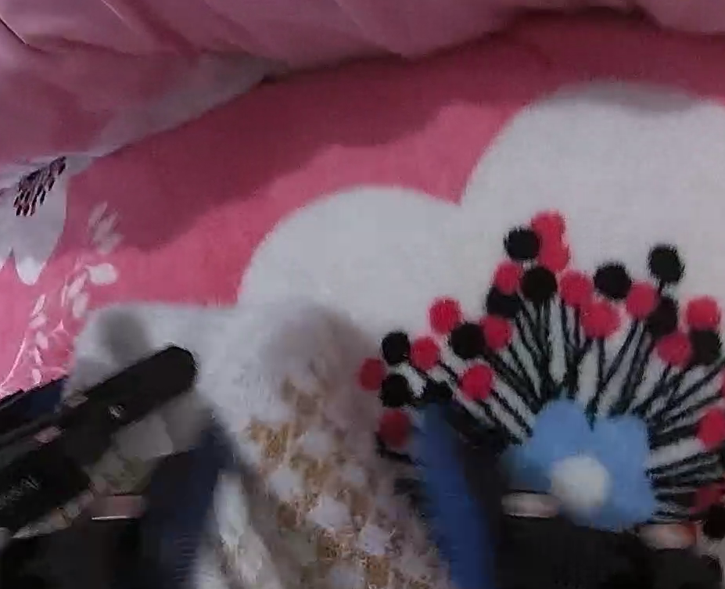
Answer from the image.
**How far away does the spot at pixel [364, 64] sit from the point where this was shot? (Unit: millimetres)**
160 mm

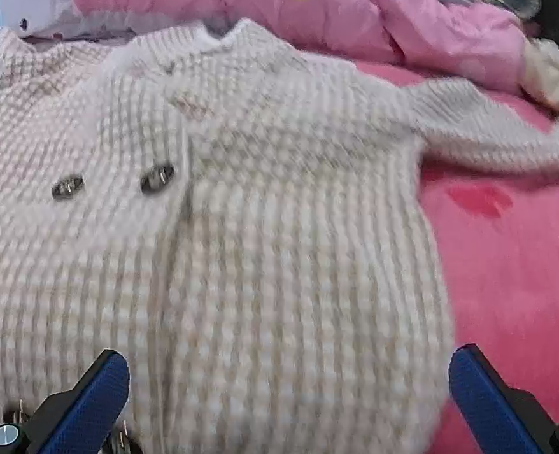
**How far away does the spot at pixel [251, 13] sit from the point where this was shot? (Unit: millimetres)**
529 mm

